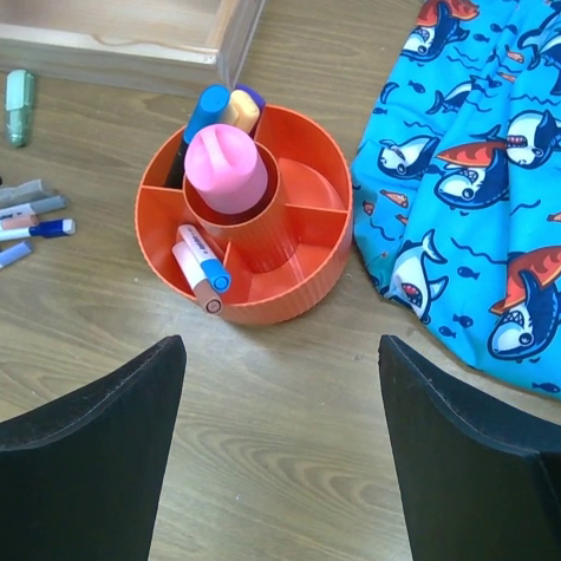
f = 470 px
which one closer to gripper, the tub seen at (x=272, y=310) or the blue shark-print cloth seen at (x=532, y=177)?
tub
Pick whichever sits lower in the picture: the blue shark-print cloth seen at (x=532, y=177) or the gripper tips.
the gripper tips
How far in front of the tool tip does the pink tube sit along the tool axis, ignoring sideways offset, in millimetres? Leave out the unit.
127
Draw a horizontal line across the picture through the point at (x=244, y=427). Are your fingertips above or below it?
above
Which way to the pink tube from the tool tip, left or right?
left
